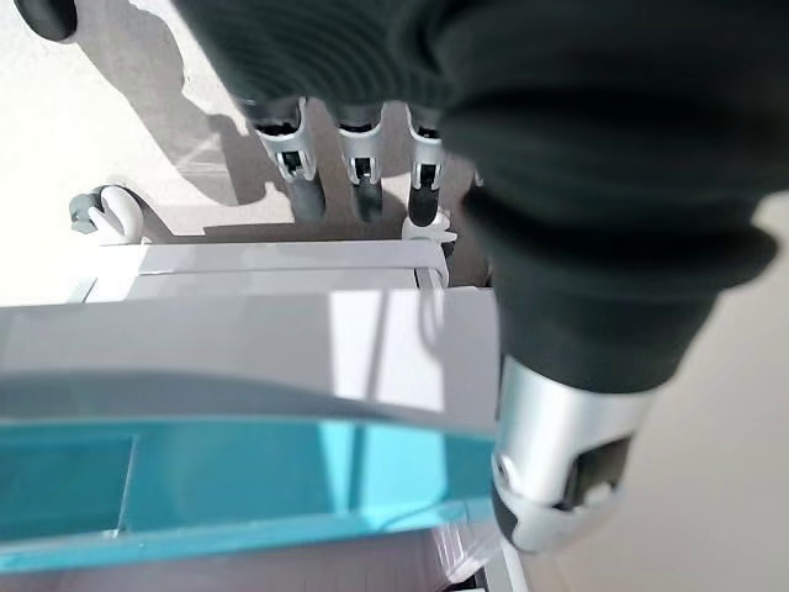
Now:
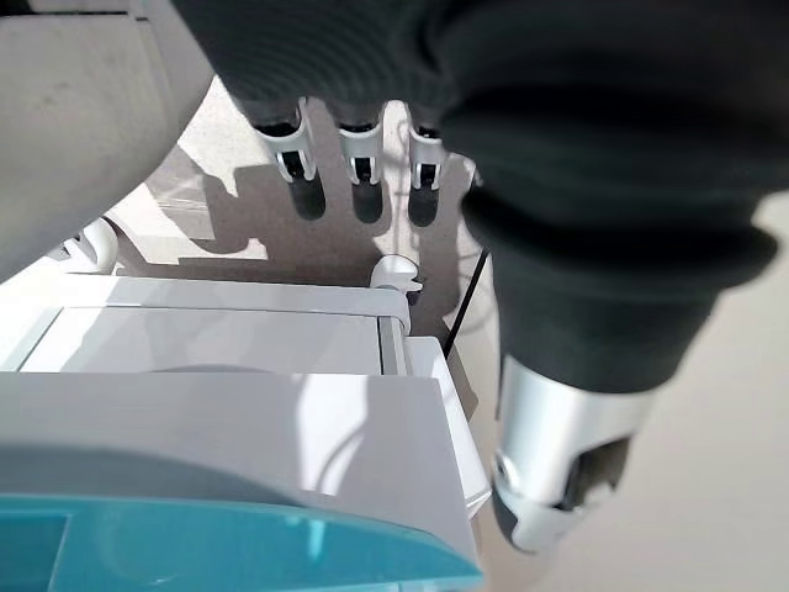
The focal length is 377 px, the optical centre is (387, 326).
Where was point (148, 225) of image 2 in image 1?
[170, 194]
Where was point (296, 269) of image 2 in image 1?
[323, 230]
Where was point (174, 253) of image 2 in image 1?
[199, 223]
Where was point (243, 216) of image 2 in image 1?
[265, 176]
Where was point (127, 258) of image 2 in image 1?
[153, 231]
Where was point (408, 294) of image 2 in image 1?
[443, 245]
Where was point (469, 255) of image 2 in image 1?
hidden
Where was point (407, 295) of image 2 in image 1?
[442, 246]
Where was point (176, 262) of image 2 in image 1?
[202, 232]
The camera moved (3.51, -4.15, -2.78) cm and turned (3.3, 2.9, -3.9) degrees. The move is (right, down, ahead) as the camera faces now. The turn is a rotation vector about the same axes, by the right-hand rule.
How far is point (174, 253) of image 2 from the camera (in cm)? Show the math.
In image 1: (199, 223)
Lens distortion: small
With the camera's turn undone = (199, 223) rotated by (-3.3, -2.9, 3.9) degrees = (185, 230)
Shift in y = 230 − 253 = -23 px
Pixels from centre = 230 − 326 = -96 px
Depth = (focal length × move down − pixels from centre × move ahead) / shift = (377 × (-4.15) − (-96) × (-2.78)) / (-23) = (-1564.55 − 266.88) / (-23) = -1831.43 / (-23) = 79.6 cm
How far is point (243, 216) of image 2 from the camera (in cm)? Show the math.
In image 1: (265, 176)
Lens distortion: small
With the camera's turn undone = (265, 176) rotated by (-3.3, -2.9, 3.9) degrees = (256, 190)
Shift in y = 190 − 216 = -26 px
Pixels from centre = 190 − 326 = -136 px
Depth = (focal length × move down − pixels from centre × move ahead) / shift = (377 × (-4.15) − (-136) × (-2.78)) / (-26) = (-1564.55 − 378.08) / (-26) = -1942.63 / (-26) = 74.7 cm
